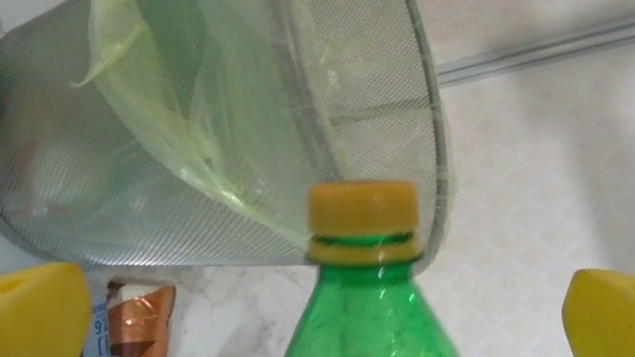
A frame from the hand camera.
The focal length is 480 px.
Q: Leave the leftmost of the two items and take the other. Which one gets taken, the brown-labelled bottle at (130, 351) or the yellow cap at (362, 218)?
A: the yellow cap
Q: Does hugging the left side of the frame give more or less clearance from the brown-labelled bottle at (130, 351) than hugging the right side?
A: less
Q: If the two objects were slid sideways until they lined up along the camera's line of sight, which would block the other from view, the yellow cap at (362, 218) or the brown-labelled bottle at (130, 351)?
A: the yellow cap
